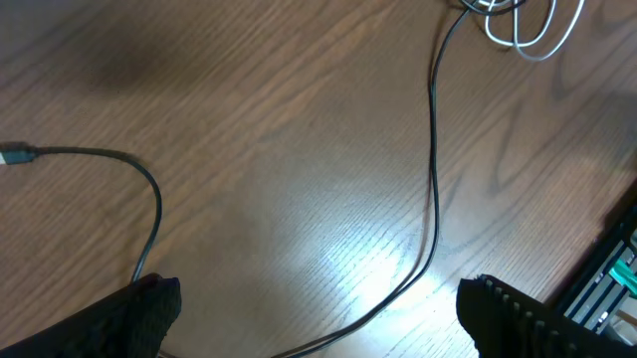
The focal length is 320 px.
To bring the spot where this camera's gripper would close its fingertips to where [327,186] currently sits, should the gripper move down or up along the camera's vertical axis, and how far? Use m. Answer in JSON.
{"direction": "up", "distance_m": 0.026}

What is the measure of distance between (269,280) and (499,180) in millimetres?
285

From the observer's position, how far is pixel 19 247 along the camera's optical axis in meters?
0.294

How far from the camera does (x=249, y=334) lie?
1.104ft

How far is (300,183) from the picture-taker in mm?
336

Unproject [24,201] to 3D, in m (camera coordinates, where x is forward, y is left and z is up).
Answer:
(0.293, 0.271, -0.020)

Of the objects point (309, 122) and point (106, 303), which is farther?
point (309, 122)

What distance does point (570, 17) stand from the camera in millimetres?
379

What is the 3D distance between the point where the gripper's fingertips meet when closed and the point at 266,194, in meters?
0.242

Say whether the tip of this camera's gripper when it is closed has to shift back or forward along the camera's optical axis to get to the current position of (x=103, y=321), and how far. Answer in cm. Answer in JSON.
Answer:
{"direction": "back", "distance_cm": 2.5}

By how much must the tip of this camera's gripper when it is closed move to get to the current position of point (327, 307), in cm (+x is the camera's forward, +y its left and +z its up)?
(25.5, -0.9, -10.5)

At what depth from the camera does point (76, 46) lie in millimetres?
292

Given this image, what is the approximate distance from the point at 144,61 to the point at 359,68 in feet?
0.690

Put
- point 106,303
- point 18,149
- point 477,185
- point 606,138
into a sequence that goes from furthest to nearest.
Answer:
point 606,138 → point 477,185 → point 18,149 → point 106,303

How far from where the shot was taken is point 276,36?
0.323 metres

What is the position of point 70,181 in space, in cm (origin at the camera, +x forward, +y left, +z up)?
(29.8, 23.4, -0.2)

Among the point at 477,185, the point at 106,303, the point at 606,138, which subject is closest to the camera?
the point at 106,303

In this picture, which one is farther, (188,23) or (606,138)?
(606,138)

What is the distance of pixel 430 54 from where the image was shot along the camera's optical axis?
35.2 centimetres

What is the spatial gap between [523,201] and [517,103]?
0.379ft

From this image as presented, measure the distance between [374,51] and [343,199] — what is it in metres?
0.160

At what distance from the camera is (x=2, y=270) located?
0.962ft

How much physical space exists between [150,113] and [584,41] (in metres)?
0.497

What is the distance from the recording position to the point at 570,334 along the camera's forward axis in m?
0.062

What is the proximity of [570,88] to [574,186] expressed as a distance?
120mm

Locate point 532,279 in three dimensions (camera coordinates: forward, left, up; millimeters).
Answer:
(394, -261, -124)

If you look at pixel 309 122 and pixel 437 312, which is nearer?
pixel 309 122
